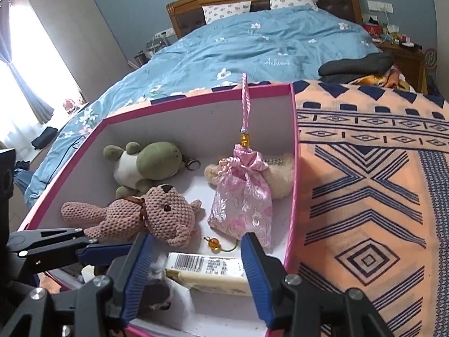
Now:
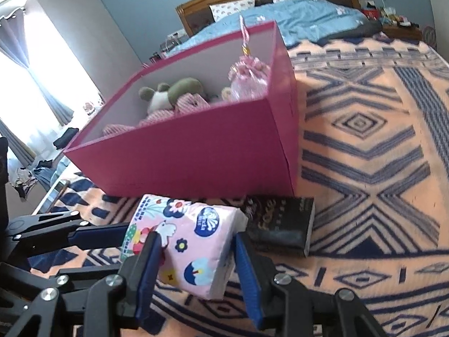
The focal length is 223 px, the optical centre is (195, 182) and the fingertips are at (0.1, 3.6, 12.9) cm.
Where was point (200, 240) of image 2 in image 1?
out of view
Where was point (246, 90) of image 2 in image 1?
[237, 200]
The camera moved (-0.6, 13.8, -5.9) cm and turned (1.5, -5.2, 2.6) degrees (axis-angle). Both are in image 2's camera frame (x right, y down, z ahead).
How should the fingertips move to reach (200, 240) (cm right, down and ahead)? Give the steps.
In image 1: out of view, so can't triangulate
Depth ≈ 11.3 cm
Right of the camera = (x - centre x) × depth / focal length = (200 - 195) × 11.3 / 223 = 0.3 cm
Down from the camera = (y - centre y) × depth / focal length = (240 - 182) × 11.3 / 223 = 2.9 cm
From the fingertips = (right, down, depth) - fingertips = (0.3, 2.9, 11.3) - (0.1, 3.6, 12.9) = (0.2, -0.7, -1.6) cm
Would closing now pinch that exact spot? maybe
